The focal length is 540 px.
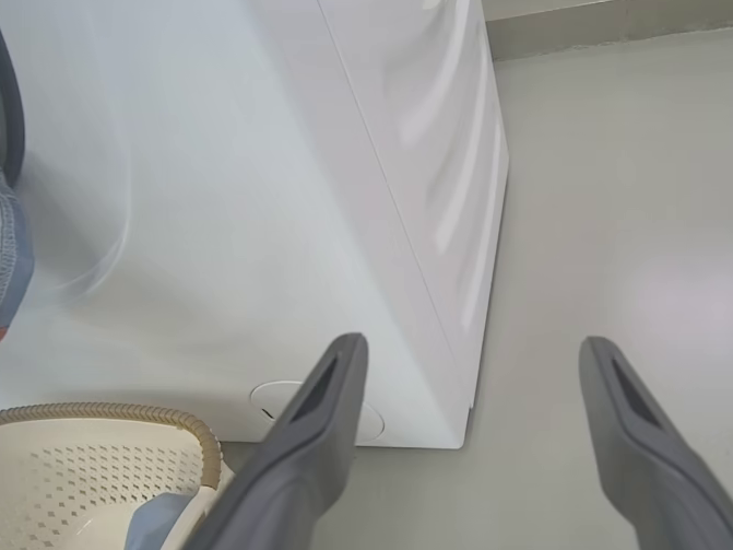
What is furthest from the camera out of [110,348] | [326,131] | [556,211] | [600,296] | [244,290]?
[556,211]

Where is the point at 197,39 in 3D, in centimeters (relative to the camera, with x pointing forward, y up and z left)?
(20.5, 8.7, 6.2)

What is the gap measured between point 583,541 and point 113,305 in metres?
0.348

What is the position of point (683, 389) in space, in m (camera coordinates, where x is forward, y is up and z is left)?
(0.388, -0.091, -0.247)

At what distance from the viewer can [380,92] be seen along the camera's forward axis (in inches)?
11.10

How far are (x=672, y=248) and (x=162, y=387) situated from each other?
1.548ft

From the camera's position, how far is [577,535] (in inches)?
13.88

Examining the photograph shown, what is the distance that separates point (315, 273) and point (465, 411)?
19.8cm

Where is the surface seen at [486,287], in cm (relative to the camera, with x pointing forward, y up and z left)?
(50.4, -1.2, -11.5)

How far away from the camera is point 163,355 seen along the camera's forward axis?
0.407 meters

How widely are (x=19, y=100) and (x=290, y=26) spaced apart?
0.530ft

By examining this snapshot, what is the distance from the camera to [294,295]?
305mm

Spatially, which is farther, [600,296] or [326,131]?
[600,296]

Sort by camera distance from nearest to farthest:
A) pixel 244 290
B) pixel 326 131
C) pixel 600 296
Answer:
1. pixel 326 131
2. pixel 244 290
3. pixel 600 296

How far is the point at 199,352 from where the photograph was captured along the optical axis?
39.0cm

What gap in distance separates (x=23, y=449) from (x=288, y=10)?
0.460 m

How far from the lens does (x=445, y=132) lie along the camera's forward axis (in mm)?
392

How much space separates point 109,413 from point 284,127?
0.316 metres

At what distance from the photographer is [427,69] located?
356 millimetres

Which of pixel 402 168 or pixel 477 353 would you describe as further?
pixel 477 353

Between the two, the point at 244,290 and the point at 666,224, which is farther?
the point at 666,224

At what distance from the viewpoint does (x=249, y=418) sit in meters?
0.456

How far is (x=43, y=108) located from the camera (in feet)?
0.921
